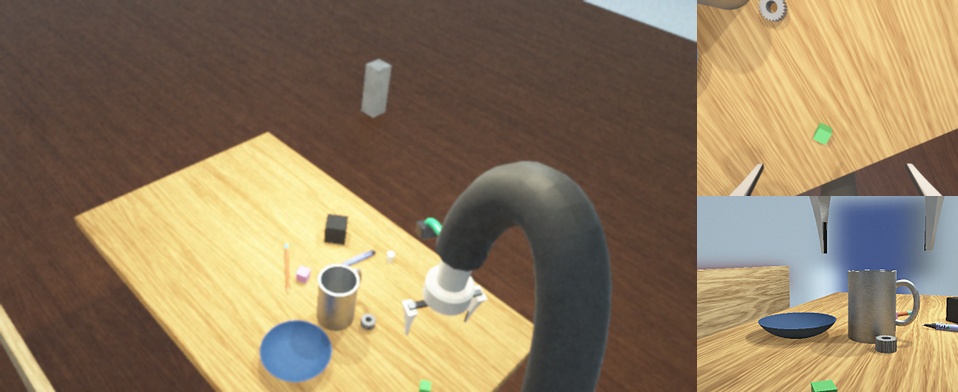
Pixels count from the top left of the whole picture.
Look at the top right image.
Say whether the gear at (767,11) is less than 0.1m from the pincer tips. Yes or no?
no
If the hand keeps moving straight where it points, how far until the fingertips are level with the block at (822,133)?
about 11.5cm
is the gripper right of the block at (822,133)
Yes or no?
yes
